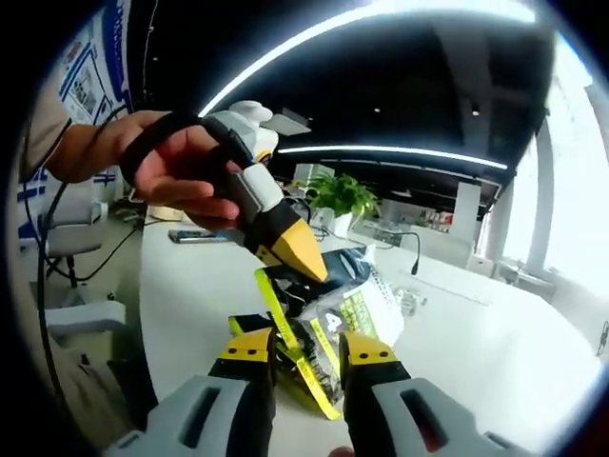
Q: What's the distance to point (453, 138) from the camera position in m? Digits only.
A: 2.67
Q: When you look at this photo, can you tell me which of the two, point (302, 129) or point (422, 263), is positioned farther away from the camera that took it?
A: point (302, 129)
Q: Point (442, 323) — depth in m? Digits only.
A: 0.25
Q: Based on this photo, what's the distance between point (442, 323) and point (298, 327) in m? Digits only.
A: 0.26
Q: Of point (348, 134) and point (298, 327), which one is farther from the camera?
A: point (348, 134)
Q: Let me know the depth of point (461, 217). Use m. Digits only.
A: 4.25
